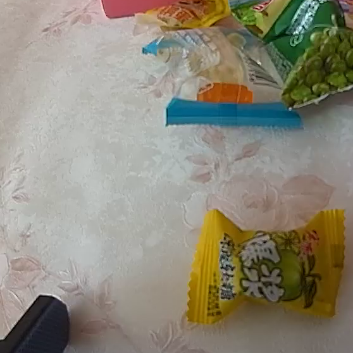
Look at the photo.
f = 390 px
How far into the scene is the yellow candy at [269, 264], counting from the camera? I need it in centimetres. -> 10.1 cm.
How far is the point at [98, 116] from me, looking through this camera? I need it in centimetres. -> Around 16.1 cm.
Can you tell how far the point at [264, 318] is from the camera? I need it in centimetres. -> Looks like 11.0 cm.
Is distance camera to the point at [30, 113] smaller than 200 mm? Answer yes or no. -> Yes.
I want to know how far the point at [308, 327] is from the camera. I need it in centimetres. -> 10.6 cm.
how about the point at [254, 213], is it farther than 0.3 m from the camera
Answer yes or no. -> No.
